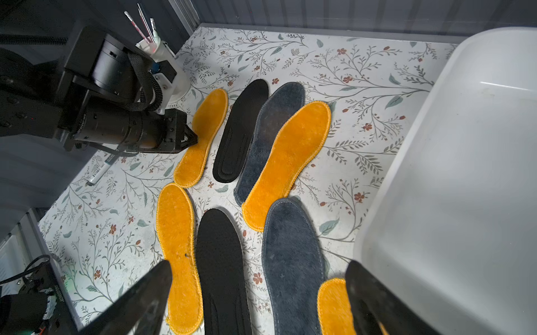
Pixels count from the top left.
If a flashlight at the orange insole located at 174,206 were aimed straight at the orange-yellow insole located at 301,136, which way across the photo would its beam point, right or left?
right
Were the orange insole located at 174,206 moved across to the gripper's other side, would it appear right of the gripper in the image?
yes
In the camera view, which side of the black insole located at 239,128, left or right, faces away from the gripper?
left
